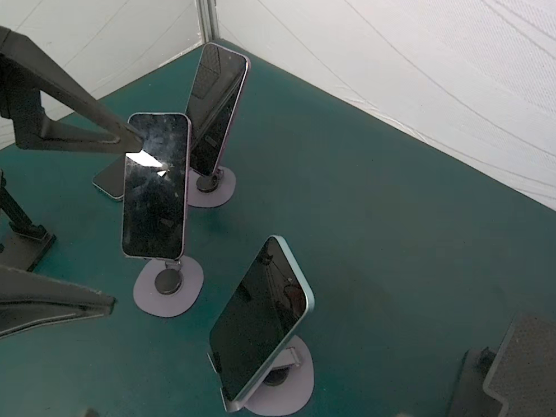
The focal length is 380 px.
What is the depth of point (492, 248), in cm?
46.3
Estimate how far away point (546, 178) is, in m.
0.491
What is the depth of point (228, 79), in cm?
46.1
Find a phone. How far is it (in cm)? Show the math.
Pixel: (155, 168)
Opposite edges: (124, 183), (186, 186)
Size in pixels = sqrt((186 - 124)^2 + (186 - 183)^2) = 62 px
Actual size: about 7.0 cm
Depth = focal length * actual size / size in pixels = 380 * 7.0 / 62 = 42.9 cm
